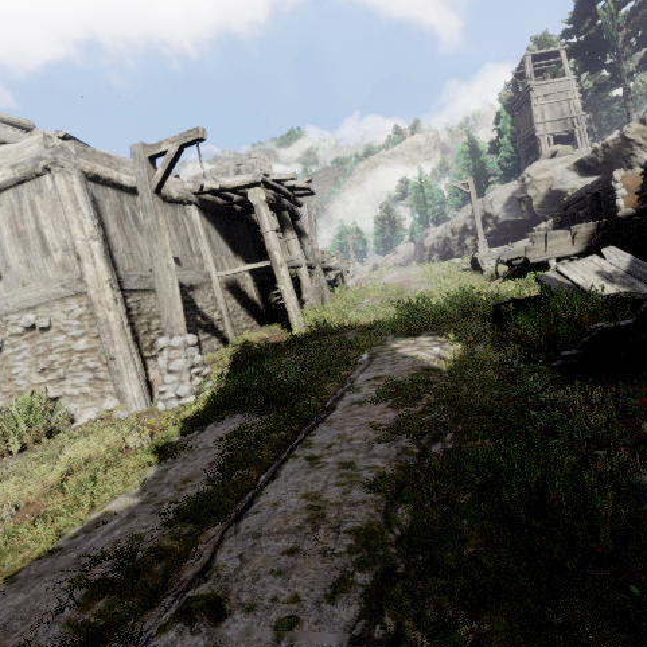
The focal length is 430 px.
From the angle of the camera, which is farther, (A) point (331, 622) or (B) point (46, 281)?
(B) point (46, 281)

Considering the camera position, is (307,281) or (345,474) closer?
(345,474)

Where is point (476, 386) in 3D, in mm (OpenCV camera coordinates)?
(1865, 762, 5223)

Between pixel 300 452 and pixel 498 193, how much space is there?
2982 cm

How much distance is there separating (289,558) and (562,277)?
7.21 m

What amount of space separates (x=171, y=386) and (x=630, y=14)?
41761 mm

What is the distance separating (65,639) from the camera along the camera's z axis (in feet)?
8.60

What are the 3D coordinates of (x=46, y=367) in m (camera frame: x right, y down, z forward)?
(-5.45, 0.86, 8.60)

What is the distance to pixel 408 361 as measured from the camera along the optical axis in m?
6.94

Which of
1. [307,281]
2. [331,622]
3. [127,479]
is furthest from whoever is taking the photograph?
[307,281]

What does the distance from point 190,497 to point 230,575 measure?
1.36 meters

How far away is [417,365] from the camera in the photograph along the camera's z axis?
6590 mm

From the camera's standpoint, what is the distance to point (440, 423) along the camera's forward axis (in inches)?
170

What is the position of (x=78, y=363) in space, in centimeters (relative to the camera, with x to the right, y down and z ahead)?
(-473, 77, 844)

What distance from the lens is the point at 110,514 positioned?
4.07m

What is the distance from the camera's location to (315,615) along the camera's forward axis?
239 centimetres

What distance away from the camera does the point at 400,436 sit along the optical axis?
4297 millimetres

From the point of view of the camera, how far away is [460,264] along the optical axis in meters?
24.6

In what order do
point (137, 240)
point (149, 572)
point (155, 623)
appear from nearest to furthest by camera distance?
point (155, 623) → point (149, 572) → point (137, 240)

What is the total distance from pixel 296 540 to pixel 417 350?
190 inches

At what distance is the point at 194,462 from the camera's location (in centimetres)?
488

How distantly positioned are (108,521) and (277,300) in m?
14.3
